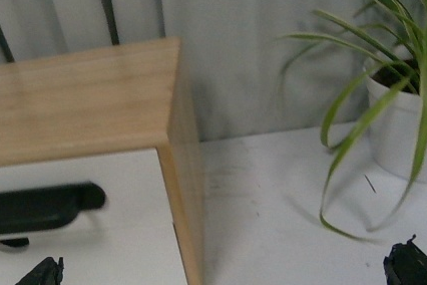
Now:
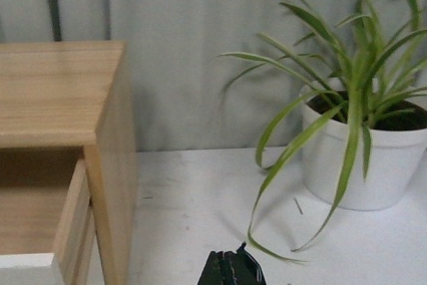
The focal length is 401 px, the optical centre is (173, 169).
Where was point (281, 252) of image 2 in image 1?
[356, 233]
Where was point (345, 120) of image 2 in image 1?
[416, 91]
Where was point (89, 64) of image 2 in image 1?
[150, 65]
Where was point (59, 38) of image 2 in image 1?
[117, 41]
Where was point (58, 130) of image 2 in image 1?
[133, 135]
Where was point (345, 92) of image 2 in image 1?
[414, 61]
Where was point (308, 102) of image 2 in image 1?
[373, 76]
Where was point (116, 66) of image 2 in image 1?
[176, 64]
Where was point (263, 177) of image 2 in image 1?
[330, 157]
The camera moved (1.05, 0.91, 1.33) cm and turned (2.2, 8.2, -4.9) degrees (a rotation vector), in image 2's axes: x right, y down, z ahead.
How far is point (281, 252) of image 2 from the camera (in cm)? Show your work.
Same point in image 1: (356, 233)
Lens distortion: small
With the camera's turn undone = (356, 233) rotated by (-2.2, -8.2, 4.9) degrees = (285, 258)
Shift in y = 258 - 252 = 6 px, too small to triangulate
Estimated depth ≈ 47.8 cm
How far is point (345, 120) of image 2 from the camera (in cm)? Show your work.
Same point in image 1: (416, 91)
Lens distortion: small
With the camera's turn undone = (416, 91) rotated by (-2.2, -8.2, 4.9) degrees = (347, 129)
Shift in y = 129 - 120 = 9 px, too small to triangulate
Estimated depth ≈ 50.7 cm
